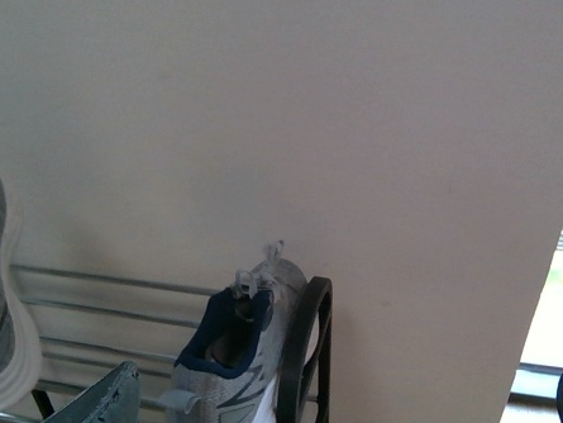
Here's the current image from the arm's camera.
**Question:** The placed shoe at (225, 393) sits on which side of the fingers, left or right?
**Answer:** Left.

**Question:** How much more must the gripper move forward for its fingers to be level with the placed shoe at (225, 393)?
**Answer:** About 8.1 in.

